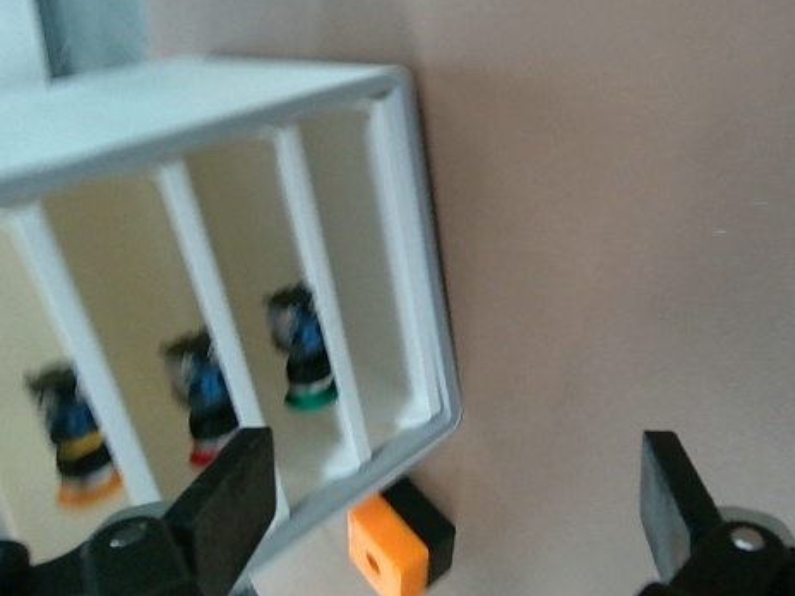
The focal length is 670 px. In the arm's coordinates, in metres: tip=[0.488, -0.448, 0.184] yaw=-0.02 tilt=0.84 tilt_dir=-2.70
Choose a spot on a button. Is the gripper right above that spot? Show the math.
Button: at (74, 439)
Going straight down, the gripper lands at: (780, 230)
Error right in the image ≈ -0.262 m
Error up in the image ≈ -0.124 m
Image right, in the arm's axes = (cos(yaw), sin(yaw)) = (cos(-0.02), sin(-0.02)) = (1.000, -0.020)
Image up, in the arm's axes = (-sin(yaw), cos(yaw)) = (0.020, 1.000)
Move = error right × image right + error up × image up = -0.262 × (1.000, -0.020) + (-0.124) × (0.020, 1.000) = (-0.264, -0.119) m
Target = tip + move = (0.488, -0.448) + (-0.264, -0.119) = (0.224, -0.567) m
Distance to move = √((-0.264)² + (-0.119)²) = 0.290 m
Lined up (within 0.02 m)? 0.290 ≥ 0.02, so no
